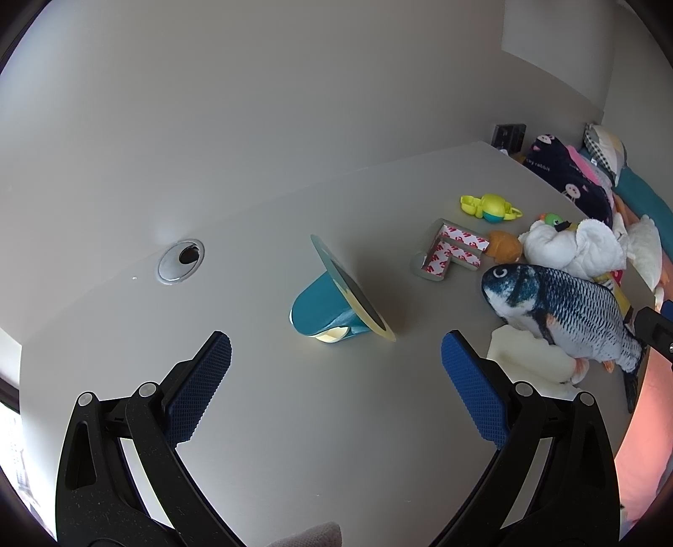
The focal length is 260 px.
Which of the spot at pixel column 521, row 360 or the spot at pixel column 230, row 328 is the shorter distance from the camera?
The spot at pixel column 521, row 360
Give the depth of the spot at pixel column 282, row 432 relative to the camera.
Approx. 15.2 centimeters
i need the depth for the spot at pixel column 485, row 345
Approx. 18.5 centimeters
